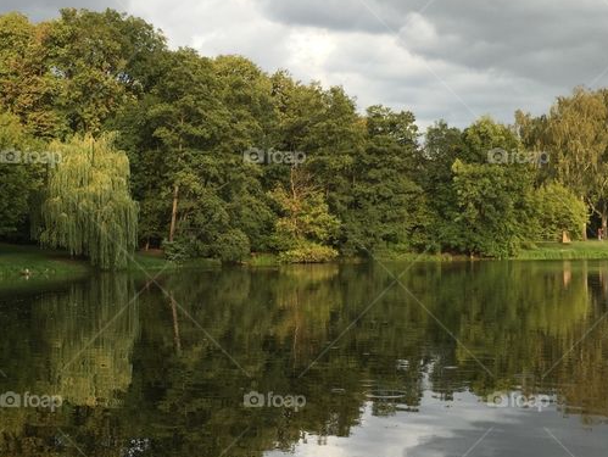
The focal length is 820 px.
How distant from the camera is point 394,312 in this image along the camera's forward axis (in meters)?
26.4

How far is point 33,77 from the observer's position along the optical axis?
5235cm

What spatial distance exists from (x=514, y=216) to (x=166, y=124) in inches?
1184

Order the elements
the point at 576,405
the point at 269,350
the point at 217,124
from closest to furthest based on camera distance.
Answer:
the point at 576,405, the point at 269,350, the point at 217,124

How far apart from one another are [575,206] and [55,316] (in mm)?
53692

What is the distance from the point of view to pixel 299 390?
46.5 ft

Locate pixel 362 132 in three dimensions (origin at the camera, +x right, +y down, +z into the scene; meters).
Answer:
(4.48, -7.47, 64.17)

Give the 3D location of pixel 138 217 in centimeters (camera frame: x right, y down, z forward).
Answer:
(-1045, -69, 5118)

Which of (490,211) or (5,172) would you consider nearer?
(5,172)

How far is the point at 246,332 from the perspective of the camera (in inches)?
856

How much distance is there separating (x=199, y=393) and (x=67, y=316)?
12.2 meters

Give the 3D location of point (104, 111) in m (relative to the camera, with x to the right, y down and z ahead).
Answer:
(-13.59, -7.95, 55.07)

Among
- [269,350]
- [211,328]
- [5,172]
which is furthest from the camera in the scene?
[5,172]

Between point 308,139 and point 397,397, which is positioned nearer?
point 397,397

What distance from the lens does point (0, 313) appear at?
2498cm

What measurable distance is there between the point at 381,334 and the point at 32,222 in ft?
101

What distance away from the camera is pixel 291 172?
6384 cm

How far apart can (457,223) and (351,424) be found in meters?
57.3

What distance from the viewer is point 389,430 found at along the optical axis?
11.7m

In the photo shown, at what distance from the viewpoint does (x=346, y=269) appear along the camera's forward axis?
170ft

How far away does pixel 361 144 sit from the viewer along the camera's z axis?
2535 inches

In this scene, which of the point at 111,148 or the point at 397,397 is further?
the point at 111,148

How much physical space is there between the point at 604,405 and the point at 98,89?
4705 centimetres
